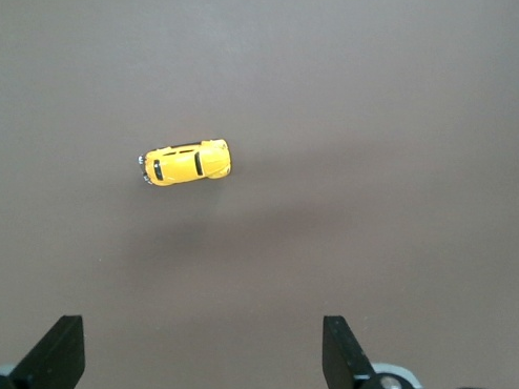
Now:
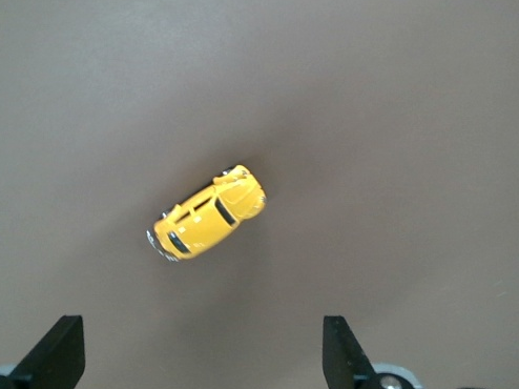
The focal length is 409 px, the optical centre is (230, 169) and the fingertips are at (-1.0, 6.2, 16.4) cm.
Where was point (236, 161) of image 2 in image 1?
[222, 136]
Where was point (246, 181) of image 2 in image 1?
[222, 151]
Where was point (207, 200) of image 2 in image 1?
[191, 150]
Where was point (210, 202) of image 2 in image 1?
[192, 152]
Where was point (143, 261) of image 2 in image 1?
[127, 176]
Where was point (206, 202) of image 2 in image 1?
[189, 151]
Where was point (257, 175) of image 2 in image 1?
[232, 152]
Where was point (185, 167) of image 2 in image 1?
[186, 124]
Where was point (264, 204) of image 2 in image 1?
[226, 173]
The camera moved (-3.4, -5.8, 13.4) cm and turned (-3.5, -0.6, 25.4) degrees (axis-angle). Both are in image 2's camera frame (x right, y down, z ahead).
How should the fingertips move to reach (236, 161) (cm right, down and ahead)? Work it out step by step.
Same point in image 1: (222, 136)
Lens distortion: small
With the camera's turn undone = (222, 136) rotated by (3.5, 0.6, -25.4) degrees = (207, 117)
Parallax in y = 117 - 161 = -44 px
Pixels from centre = 117 - 169 = -52 px
Depth = (focal length * move down - pixels from centre * move ahead) / parallax = (409 * (-5.8) - (-52) * 13.4) / (-44) = (-2372.2 - (-696.8)) / (-44) = -1675.4 / (-44) = 38.1 cm
Right of the camera = (x - centre x) * depth / focal length = (236 - 230) * 38.1 / 409 = 0.6 cm
Down from the camera = (y - centre y) * depth / focal length = (161 - 169) * 38.1 / 409 = -0.7 cm
Offset = (right, down, depth) - fingertips = (0.6, -0.7, 38.1) - (-1.0, 6.2, 16.4) = (1.6, -6.9, 21.7) cm
Between the fingers? no
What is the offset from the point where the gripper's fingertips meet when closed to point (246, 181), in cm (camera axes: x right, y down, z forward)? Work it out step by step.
Same point in image 1: (222, 151)
Lens distortion: small
With the camera's turn undone = (222, 151) rotated by (3.5, 0.6, -25.4) degrees = (214, 131)
Parallax in y = 131 - 181 = -50 px
Pixels from centre = 131 - 169 = -38 px
Depth = (focal length * move down - pixels from centre * move ahead) / parallax = (409 * (-5.8) - (-38) * 13.4) / (-50) = (-2372.2 - (-509.2)) / (-50) = -1863 / (-50) = 37.3 cm
Right of the camera = (x - centre x) * depth / focal length = (246 - 230) * 37.3 / 409 = 1.5 cm
Down from the camera = (y - centre y) * depth / focal length = (181 - 169) * 37.3 / 409 = 1.1 cm
Offset = (right, down, depth) - fingertips = (1.5, 1.1, 37.3) - (-1.0, 6.2, 16.4) = (2.5, -5.1, 20.9) cm
Between the fingers? no
